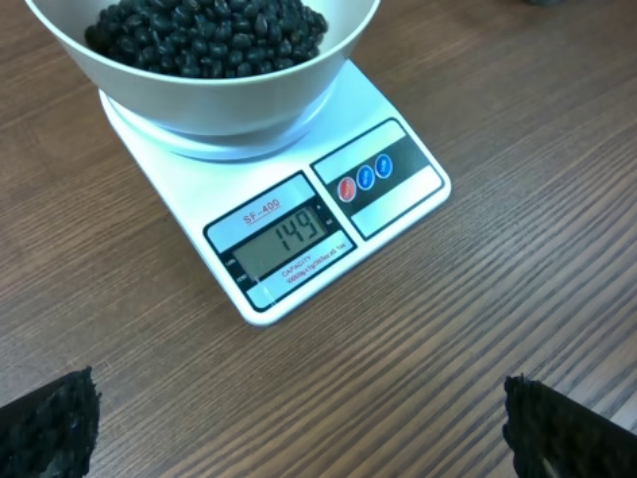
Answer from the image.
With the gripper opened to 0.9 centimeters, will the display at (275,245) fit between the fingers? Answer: nope
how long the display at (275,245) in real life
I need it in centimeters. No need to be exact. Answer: approximately 5 centimeters
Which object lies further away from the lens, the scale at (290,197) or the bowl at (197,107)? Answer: the scale
